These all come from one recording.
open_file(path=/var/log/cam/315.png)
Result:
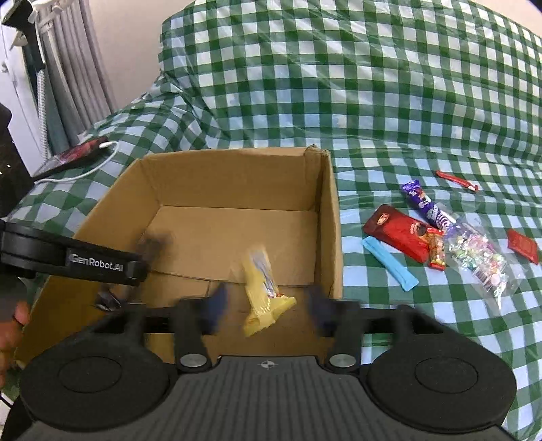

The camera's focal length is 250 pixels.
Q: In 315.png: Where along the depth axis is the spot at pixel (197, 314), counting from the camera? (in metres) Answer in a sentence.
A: By my estimate, the spot at pixel (197, 314) is 0.081 m from the camera.
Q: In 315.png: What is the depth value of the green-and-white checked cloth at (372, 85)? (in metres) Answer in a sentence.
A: The green-and-white checked cloth at (372, 85) appears at a camera distance of 0.449 m.
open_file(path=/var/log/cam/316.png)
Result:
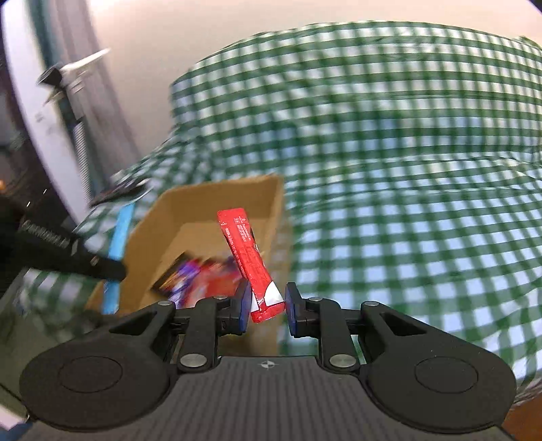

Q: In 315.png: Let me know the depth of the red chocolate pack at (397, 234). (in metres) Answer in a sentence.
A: Seen from the camera, the red chocolate pack at (397, 234) lies at a depth of 0.344 m.
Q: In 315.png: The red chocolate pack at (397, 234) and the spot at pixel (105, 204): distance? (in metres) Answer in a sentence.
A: Measured point to point, the red chocolate pack at (397, 234) and the spot at pixel (105, 204) are 0.410 m apart.
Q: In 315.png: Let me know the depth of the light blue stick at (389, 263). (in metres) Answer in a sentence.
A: From the lens, the light blue stick at (389, 263) is about 0.315 m away.
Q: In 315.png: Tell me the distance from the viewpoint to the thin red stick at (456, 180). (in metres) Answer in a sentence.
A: The depth at the thin red stick at (456, 180) is 0.411 m.
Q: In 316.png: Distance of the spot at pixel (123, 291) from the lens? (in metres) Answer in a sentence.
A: The distance between the lens and the spot at pixel (123, 291) is 0.395 m.
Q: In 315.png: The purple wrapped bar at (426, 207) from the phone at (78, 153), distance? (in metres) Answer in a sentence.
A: Going straight from the purple wrapped bar at (426, 207) to the phone at (78, 153) covers 0.567 m.
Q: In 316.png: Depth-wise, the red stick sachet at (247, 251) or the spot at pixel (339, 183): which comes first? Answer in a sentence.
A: Between the red stick sachet at (247, 251) and the spot at pixel (339, 183), the lens is nearest to the red stick sachet at (247, 251).
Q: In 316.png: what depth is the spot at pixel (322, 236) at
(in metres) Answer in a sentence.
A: The camera's distance to the spot at pixel (322, 236) comes out to 0.518 m.
